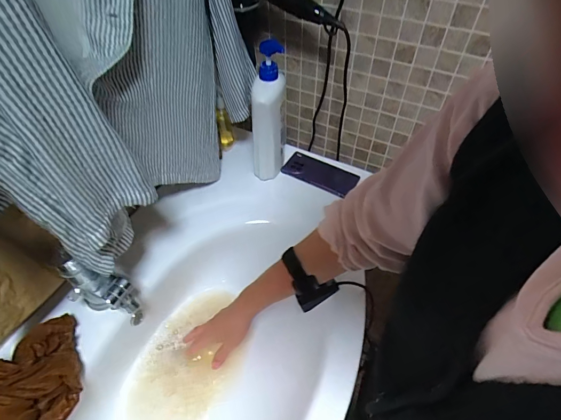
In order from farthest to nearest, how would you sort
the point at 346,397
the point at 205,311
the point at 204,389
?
1. the point at 205,311
2. the point at 204,389
3. the point at 346,397

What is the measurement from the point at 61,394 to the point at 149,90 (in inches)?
18.72

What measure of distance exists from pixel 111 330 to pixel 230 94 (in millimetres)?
485

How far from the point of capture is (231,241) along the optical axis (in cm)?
73.2

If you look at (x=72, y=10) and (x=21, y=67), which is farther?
(x=72, y=10)

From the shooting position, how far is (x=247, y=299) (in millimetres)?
556

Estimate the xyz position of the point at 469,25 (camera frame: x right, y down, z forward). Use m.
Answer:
(0.345, -0.337, 0.628)

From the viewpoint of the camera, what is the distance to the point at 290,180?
785 mm

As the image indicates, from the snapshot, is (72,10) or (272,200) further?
(272,200)

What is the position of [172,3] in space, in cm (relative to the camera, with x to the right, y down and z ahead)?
(-17.2, -32.8, 54.7)

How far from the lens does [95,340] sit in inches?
22.50

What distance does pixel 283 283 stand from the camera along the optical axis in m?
0.536

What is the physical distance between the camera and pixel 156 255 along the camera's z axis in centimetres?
67.9

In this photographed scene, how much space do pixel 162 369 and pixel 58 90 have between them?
535mm

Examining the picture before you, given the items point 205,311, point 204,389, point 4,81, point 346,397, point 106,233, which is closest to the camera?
point 4,81

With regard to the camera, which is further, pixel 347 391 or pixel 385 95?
pixel 385 95

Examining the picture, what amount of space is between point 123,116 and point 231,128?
36.9cm

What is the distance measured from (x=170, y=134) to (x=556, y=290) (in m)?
0.599

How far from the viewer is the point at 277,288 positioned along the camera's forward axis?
53.7 cm

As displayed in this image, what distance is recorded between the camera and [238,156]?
0.854 metres

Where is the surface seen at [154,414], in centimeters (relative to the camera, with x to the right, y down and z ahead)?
(-22.2, 36.2, 60.7)

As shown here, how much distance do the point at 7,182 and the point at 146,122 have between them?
262mm

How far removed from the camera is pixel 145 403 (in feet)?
2.036
